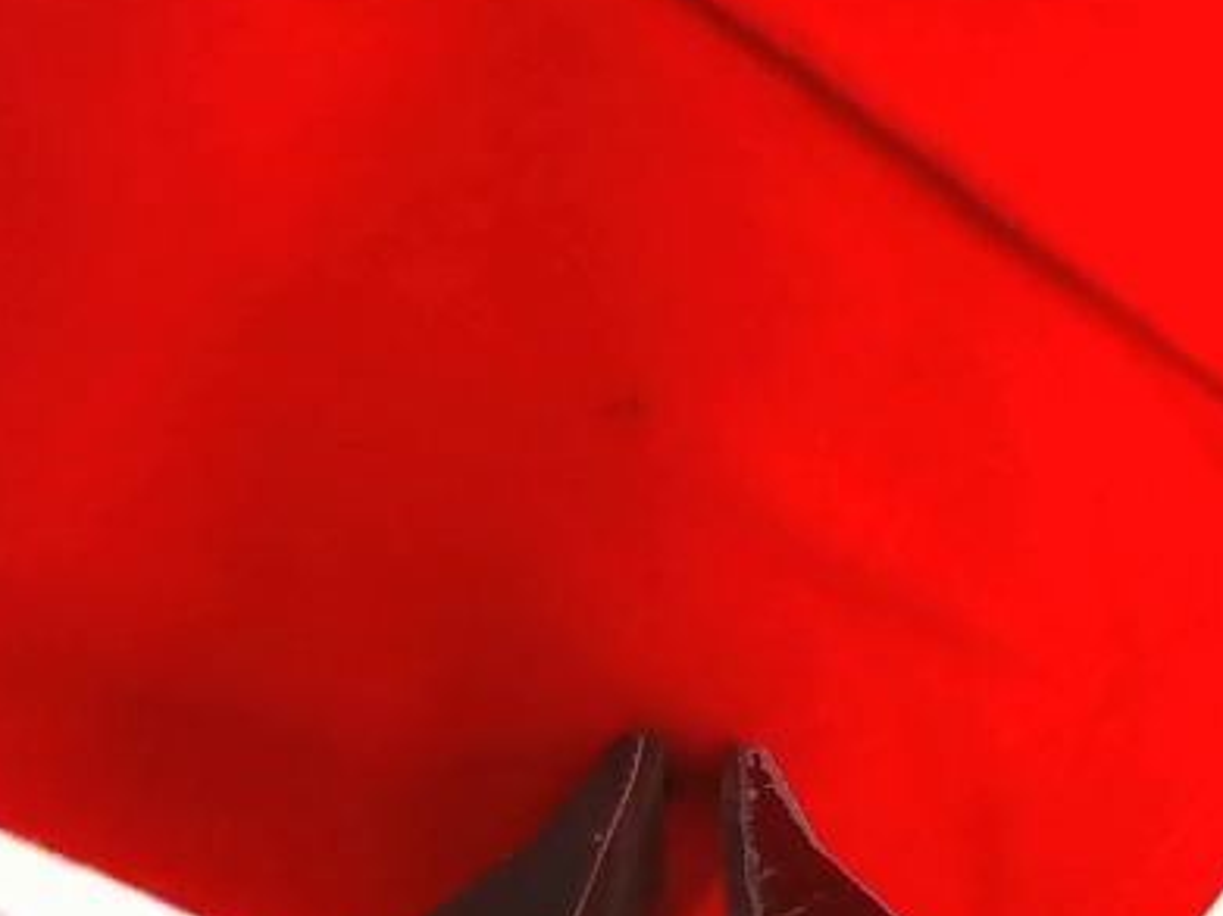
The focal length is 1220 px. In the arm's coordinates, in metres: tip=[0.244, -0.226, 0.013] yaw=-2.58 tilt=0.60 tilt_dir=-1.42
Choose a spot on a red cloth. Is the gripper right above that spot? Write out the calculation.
Red cloth: pixel (401, 301)
Going straight down, the gripper lands at: (687, 757)
Error right in the image ≈ -0.030 m
Error up in the image ≈ 0.056 m
Image right, in the arm's axes = (cos(yaw), sin(yaw)) = (cos(-2.58), sin(-2.58)) = (-0.846, -0.533)
Image up, in the arm's axes = (-sin(yaw), cos(yaw)) = (0.533, -0.846)
Move = error right × image right + error up × image up = -0.030 × (-0.846, -0.533) + 0.056 × (0.533, -0.846) = (0.055, -0.031) m
Target = tip + move = (0.244, -0.226) + (0.055, -0.031) = (0.299, -0.257) m
Length of the move = √(0.055² + (-0.031)²) = 0.063 m
Lined up (within 0.02 m)? 0.063 ≥ 0.02, so no
